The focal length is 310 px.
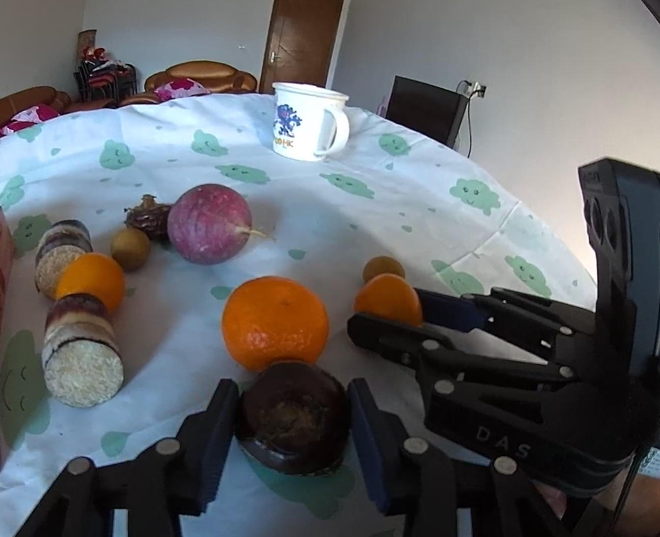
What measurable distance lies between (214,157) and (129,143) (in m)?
0.118

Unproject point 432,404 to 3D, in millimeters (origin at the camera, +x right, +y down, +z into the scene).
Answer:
(35, 44, 93)

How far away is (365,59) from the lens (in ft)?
9.124

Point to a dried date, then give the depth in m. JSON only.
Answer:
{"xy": [147, 216], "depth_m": 0.177}

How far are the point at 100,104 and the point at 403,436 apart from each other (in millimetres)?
3751

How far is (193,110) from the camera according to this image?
0.366 meters

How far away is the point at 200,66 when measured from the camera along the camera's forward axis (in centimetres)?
292.5

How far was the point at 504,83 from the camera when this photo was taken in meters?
1.136

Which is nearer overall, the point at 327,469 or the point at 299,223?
the point at 327,469

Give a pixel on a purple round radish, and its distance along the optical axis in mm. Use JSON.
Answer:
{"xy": [208, 224], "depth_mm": 160}

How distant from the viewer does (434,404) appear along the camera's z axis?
0.092 meters

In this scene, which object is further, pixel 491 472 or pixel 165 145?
pixel 165 145

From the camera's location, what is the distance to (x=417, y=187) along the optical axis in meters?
0.383

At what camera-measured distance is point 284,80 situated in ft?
11.917

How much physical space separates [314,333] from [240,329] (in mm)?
30

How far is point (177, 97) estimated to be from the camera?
2.609 metres

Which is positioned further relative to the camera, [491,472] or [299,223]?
[299,223]

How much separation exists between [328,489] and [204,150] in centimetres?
38.7

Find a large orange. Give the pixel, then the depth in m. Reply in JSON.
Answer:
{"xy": [276, 323], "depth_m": 0.119}

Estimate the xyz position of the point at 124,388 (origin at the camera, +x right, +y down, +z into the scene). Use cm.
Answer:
(-9.0, 5.1, 10.7)

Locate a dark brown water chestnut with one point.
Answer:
(294,417)
